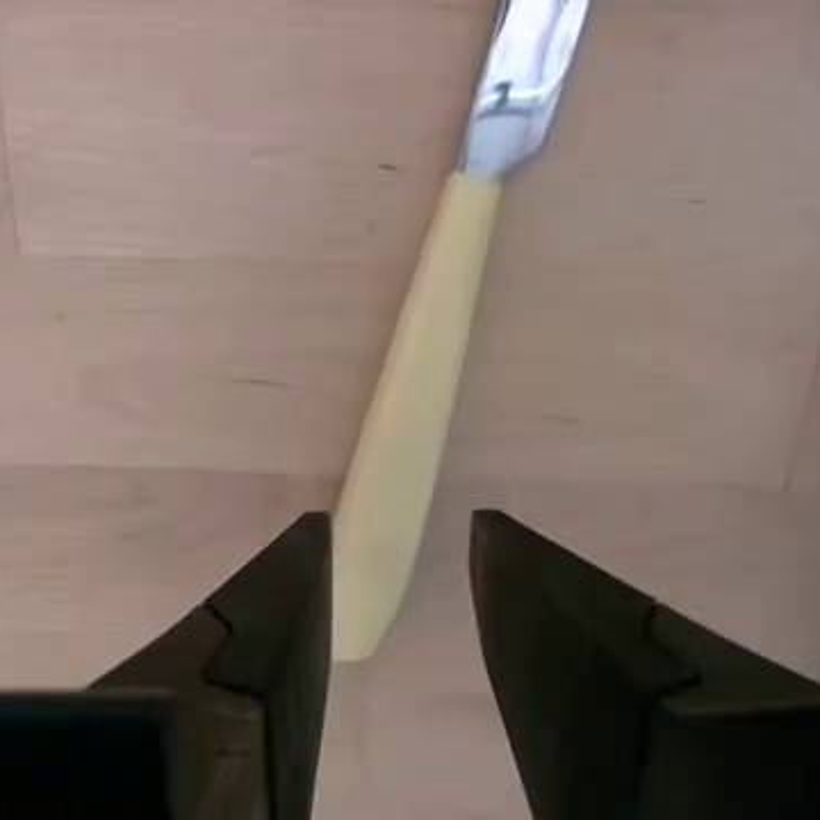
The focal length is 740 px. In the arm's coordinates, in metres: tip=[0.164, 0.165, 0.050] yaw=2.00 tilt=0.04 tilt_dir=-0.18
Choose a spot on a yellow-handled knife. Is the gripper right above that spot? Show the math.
Yellow-handled knife: at (406, 411)
Where the gripper would land: (380, 396)
Error right in the picture ≈ 0.006 m
Error up in the picture ≈ -0.003 m
Picture right, in the arm's axes = (cos(yaw), sin(yaw)) = (cos(2.00), sin(2.00)) = (-0.416, 0.909)
Picture up, in the arm's axes = (-sin(yaw), cos(yaw)) = (-0.909, -0.416)
Move = error right × picture right + error up × picture up = 0.006 × (-0.416, 0.909) + (-0.003) × (-0.909, -0.416) = (0.000, 0.007) m
Target = tip + move = (0.164, 0.165) + (0.000, 0.007) = (0.164, 0.172) m
Length of the move = √(0.000² + 0.007²) = 0.007 m
Lined up (within 0.02 m)? 0.007 < 0.02, so yes
